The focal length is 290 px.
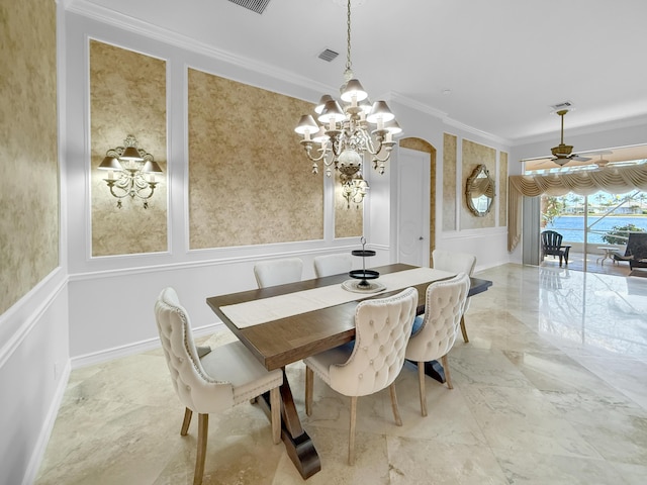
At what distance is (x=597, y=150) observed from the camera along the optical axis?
586 cm

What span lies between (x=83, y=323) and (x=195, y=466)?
6.01 ft

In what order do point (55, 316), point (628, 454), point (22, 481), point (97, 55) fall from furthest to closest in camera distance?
point (97, 55)
point (55, 316)
point (628, 454)
point (22, 481)

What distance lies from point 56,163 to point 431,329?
2.96 m

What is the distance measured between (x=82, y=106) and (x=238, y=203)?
5.02ft

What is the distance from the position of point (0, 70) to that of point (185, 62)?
2.00 metres

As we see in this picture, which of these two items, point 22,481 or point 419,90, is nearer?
point 22,481

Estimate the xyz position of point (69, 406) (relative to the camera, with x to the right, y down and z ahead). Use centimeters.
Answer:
(-179, 115, 204)

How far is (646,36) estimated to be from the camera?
2906 mm

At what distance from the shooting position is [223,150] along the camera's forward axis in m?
3.18

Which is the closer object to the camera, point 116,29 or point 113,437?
point 113,437

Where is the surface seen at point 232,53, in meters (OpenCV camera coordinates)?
(-0.99, -2.06, 3.15)

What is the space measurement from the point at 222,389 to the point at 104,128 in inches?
97.6

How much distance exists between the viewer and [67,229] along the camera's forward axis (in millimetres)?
2410

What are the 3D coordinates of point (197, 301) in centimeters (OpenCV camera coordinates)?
(-136, 64, 314)

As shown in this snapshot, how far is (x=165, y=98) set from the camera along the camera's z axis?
111 inches

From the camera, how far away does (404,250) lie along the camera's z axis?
4.77 meters

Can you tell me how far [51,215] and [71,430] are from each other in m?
1.42

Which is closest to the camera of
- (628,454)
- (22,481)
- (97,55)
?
(22,481)

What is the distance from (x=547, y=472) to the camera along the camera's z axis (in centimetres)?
152

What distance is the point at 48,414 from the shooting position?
1817mm

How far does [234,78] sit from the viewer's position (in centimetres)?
322
